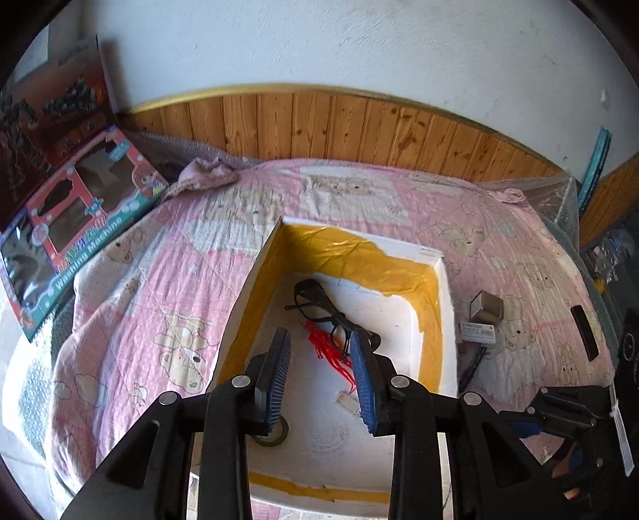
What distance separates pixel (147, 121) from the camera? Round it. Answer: 0.42 metres
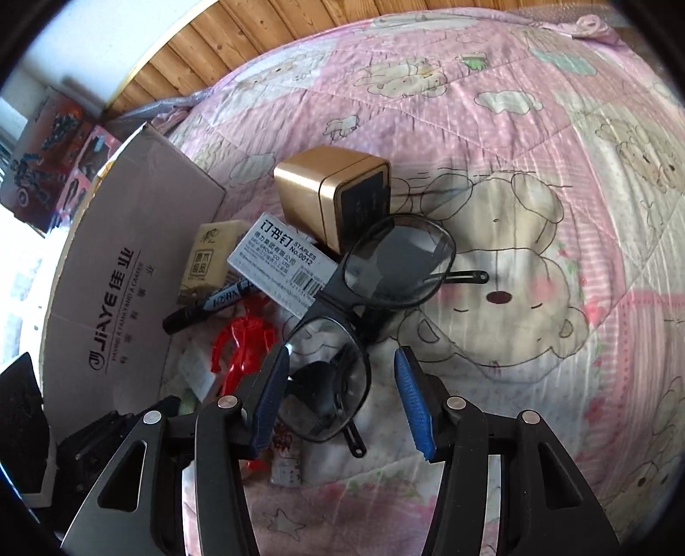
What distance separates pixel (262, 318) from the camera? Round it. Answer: 0.16 metres
